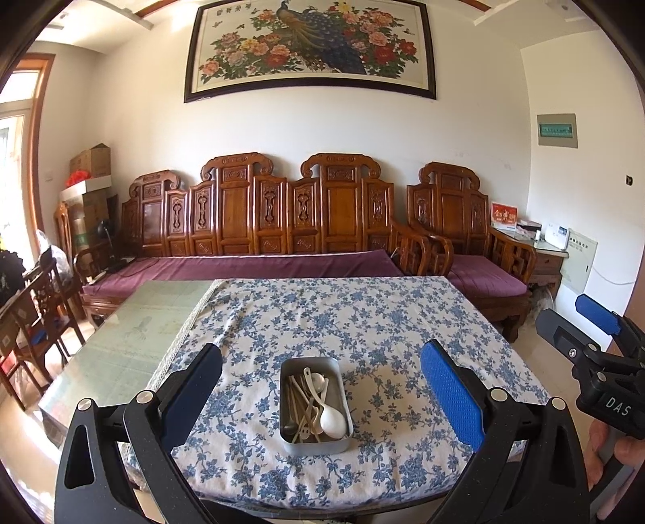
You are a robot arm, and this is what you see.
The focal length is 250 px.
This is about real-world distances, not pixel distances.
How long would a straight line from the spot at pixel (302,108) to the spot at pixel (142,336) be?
157.7 cm.
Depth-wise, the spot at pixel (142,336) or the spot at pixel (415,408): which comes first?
The spot at pixel (415,408).
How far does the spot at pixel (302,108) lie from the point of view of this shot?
138.4 cm.
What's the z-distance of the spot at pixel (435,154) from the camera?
149.8 cm.
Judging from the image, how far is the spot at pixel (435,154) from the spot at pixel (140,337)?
195.2 cm.
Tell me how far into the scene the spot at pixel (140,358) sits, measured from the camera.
52.2 cm.
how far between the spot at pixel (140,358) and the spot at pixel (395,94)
197.1 cm.
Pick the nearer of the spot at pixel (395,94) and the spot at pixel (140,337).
The spot at pixel (140,337).
